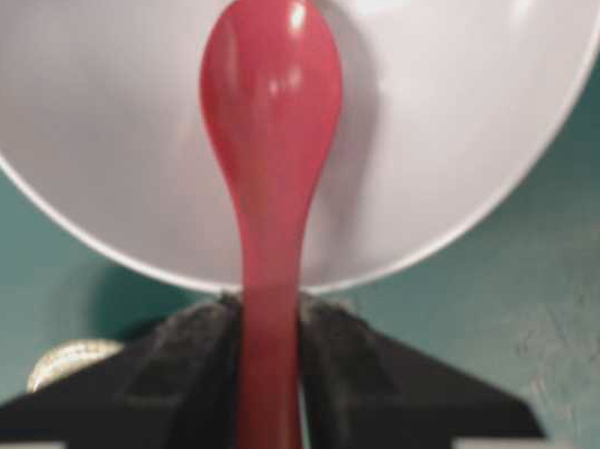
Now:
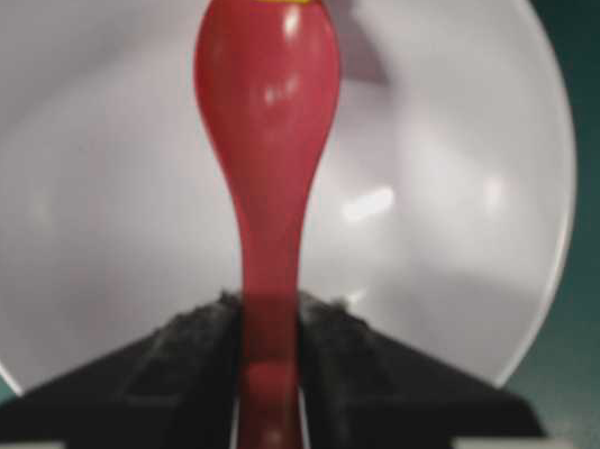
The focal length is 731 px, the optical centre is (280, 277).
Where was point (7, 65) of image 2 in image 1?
out of view
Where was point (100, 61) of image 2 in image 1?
out of view
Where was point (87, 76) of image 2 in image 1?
out of view
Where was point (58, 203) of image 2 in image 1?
out of view
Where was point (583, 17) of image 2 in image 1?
out of view
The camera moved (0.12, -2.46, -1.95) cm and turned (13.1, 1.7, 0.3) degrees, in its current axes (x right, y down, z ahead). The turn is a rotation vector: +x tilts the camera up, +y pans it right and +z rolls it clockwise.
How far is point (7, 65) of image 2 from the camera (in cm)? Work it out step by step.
Match in image 1: out of view, so can't triangulate
Depth ≈ 19.4 cm
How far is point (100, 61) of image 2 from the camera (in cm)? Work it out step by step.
Match in image 1: out of view, so can't triangulate
Depth ≈ 20.9 cm
